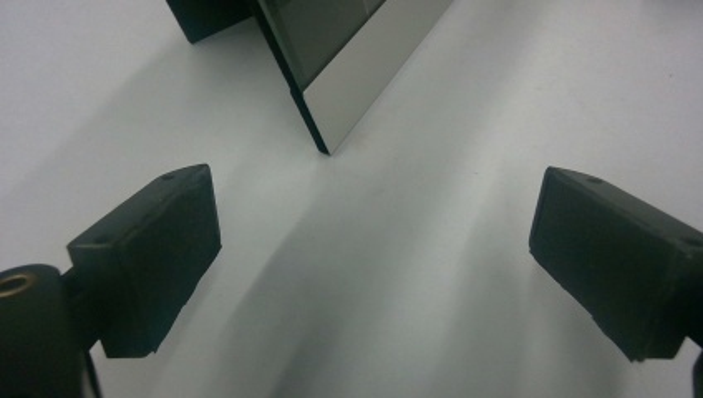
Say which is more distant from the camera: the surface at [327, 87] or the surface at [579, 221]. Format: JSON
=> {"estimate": "surface at [327, 87]"}
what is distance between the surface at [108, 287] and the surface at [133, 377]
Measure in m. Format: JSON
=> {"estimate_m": 0.056}
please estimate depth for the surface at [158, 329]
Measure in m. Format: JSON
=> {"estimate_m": 0.068}
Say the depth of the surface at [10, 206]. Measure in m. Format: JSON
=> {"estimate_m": 0.128}
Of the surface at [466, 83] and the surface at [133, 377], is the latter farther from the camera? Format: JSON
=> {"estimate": false}
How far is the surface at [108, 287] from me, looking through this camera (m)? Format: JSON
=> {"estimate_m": 0.061}
